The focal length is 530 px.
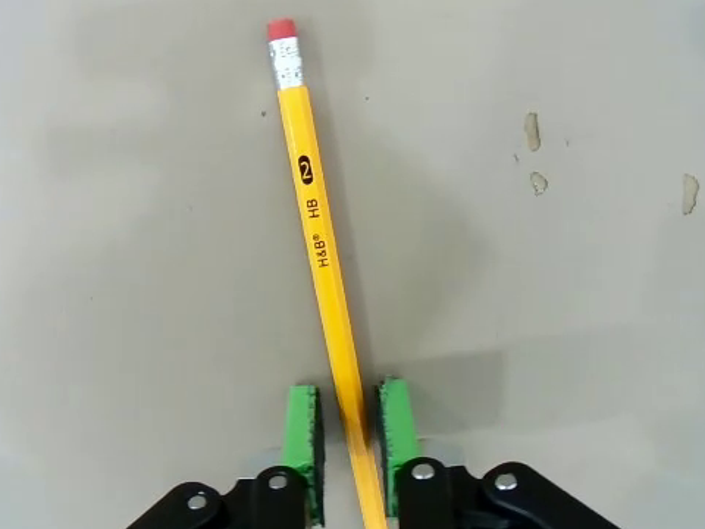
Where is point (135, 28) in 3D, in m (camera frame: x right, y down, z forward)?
(-0.058, -0.064, 0.126)

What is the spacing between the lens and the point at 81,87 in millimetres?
130

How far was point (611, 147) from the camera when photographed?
140mm

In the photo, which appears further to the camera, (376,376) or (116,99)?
(376,376)

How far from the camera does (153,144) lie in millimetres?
136

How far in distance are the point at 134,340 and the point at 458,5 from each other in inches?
5.29

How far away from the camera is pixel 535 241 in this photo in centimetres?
14.7

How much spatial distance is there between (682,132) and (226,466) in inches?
7.17

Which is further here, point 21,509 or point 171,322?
point 21,509

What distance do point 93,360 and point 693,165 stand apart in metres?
0.201

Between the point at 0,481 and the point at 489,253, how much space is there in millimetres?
204

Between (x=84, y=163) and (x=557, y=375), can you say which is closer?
(x=84, y=163)

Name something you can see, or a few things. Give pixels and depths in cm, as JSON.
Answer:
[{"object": "pencil", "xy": [316, 224], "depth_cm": 13.8}]

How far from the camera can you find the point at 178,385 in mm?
158

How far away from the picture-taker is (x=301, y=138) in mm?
131

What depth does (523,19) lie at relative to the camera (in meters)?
0.129

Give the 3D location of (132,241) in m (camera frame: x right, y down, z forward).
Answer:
(-0.063, -0.007, 0.144)

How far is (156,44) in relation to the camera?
128 millimetres
